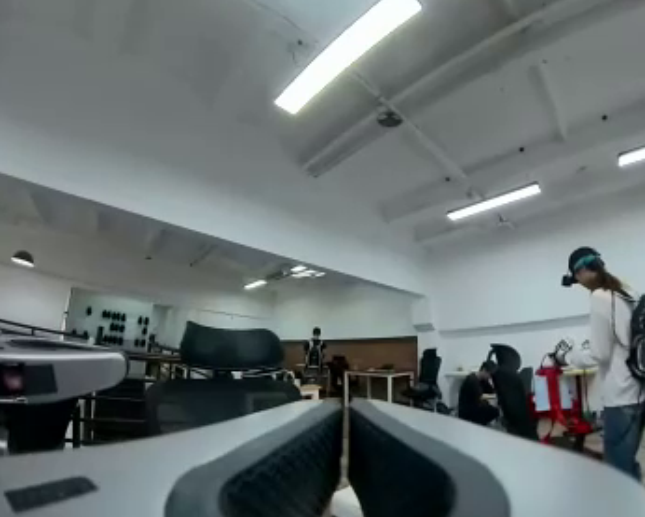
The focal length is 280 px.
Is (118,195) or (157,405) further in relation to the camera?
(118,195)

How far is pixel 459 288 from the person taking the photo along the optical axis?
4.513m

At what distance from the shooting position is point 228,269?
18.092 feet

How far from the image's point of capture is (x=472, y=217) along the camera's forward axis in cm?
417.3

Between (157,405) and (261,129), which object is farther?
(261,129)

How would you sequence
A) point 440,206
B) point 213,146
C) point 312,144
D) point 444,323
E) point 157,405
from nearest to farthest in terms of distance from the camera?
1. point 157,405
2. point 213,146
3. point 312,144
4. point 440,206
5. point 444,323

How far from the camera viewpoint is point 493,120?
261.1 centimetres

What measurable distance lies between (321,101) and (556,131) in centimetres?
275.2

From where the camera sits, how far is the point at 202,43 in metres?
2.198

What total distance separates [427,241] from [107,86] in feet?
16.608

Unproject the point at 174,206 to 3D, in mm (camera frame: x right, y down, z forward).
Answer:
(-1411, -495, 2518)

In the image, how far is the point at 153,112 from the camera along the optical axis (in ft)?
8.214

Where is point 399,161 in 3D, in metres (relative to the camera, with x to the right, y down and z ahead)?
(1.005, -1.282, 3.504)

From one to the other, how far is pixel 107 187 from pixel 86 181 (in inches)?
7.44

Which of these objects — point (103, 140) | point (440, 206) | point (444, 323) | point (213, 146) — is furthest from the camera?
point (444, 323)

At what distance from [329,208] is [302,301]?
3.295 m

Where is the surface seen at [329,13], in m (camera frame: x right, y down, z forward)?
(0.019, -2.018, 1.906)

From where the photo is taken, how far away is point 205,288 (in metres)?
5.407

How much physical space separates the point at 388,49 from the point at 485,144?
5.555 feet

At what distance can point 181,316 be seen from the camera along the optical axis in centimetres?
514.5

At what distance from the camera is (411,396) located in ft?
14.285

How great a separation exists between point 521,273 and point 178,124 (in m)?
4.991

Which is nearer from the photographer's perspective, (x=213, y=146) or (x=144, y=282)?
(x=213, y=146)
